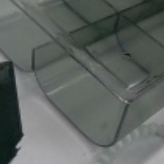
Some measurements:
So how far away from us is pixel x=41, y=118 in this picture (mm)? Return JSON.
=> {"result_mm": 183}
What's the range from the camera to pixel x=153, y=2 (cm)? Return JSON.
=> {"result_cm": 22.8}
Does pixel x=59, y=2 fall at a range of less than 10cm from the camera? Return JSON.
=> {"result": false}
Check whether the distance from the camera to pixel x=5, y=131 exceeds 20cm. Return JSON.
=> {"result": false}
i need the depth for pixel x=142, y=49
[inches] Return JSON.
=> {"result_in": 8.9}
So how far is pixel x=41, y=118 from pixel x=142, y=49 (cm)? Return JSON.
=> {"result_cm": 8.4}
